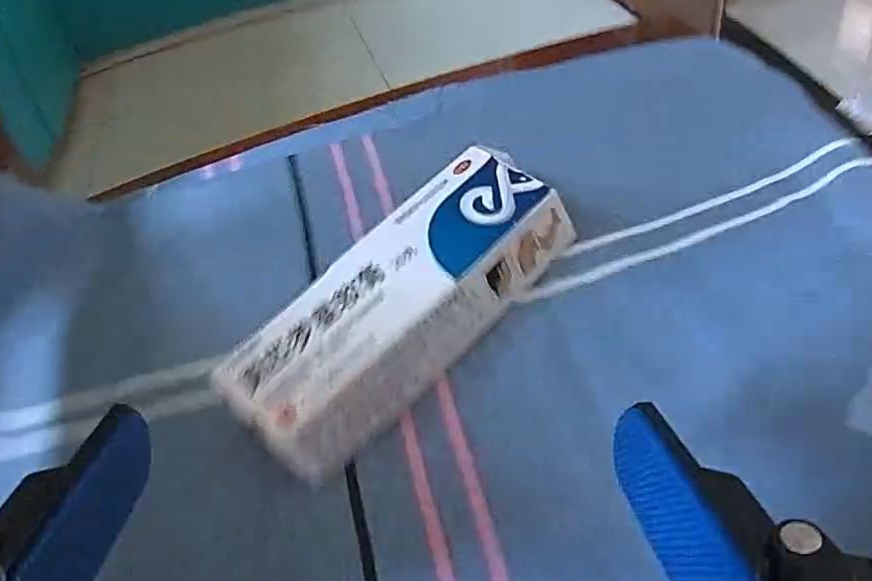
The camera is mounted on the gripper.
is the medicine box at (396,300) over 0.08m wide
No
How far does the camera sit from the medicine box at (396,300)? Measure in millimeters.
212mm
